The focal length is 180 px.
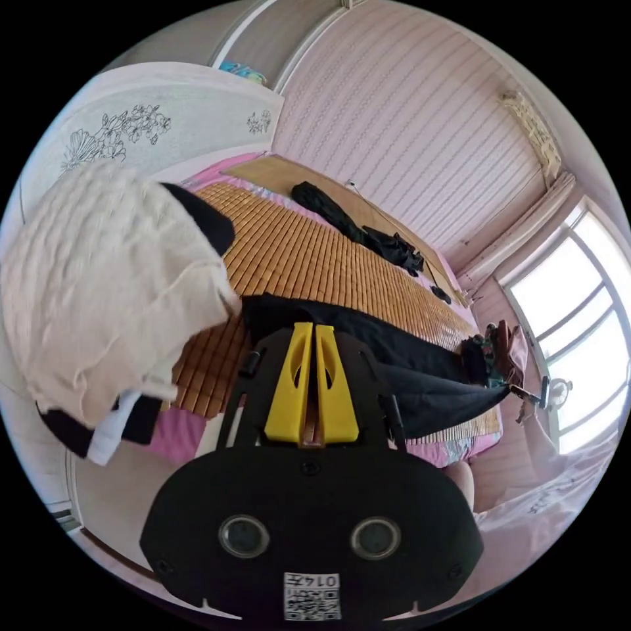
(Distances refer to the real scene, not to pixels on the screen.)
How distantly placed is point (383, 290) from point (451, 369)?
55.4cm

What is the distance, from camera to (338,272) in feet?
2.46

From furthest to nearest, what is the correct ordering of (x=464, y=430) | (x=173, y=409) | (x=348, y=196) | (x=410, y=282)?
(x=348, y=196)
(x=410, y=282)
(x=464, y=430)
(x=173, y=409)

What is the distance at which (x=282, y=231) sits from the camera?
726 millimetres

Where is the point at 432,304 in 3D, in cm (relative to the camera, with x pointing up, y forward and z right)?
(11.2, 109.6, 75.4)

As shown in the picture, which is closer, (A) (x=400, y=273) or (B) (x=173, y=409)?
(B) (x=173, y=409)

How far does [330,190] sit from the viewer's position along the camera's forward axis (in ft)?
4.36

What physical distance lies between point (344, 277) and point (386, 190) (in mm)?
1649

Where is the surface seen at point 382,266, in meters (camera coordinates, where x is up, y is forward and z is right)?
(0.313, 0.994, 0.360)

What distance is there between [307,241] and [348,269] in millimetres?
222

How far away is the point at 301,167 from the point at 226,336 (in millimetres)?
1801

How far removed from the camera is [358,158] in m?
1.41

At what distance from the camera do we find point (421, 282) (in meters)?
1.18

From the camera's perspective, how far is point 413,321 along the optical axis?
859 millimetres

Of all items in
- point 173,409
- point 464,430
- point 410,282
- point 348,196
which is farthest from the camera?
point 348,196

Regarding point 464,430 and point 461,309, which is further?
point 461,309

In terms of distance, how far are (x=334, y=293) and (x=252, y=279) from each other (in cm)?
29.8

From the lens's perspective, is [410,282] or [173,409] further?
[410,282]

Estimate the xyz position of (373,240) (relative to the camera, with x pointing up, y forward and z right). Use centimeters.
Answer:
(49.0, 103.7, 32.4)

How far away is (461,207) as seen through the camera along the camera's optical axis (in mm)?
1551

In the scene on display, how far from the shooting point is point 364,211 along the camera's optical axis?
1420 millimetres

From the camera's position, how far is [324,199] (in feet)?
3.30

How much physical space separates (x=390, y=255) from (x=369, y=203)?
3.382 feet
